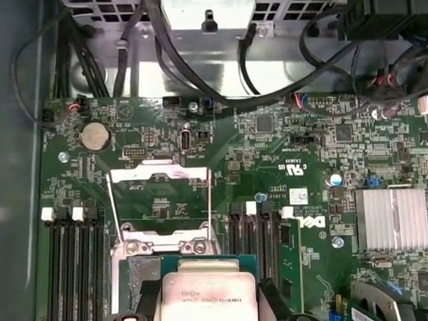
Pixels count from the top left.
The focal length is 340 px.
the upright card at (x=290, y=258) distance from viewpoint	216 mm
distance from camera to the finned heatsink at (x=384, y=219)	235 mm
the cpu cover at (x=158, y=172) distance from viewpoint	236 mm
